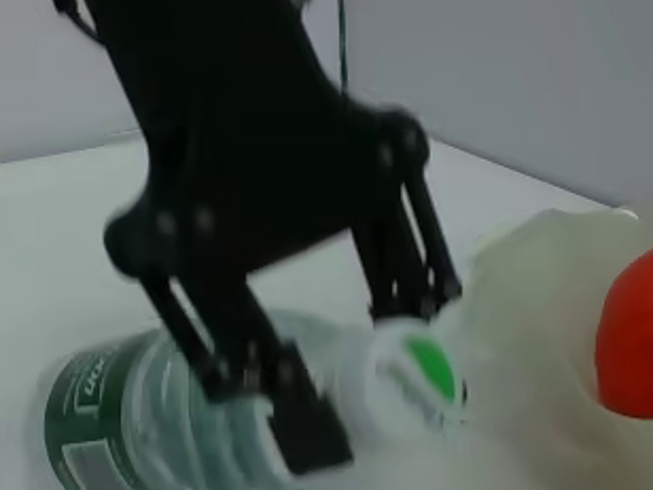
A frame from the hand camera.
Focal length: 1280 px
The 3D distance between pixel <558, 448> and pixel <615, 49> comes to 11.6 in.
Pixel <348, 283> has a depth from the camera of 25.0 in.
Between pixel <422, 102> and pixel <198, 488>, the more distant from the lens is pixel <422, 102>.
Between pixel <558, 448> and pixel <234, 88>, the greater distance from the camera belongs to pixel <558, 448>.
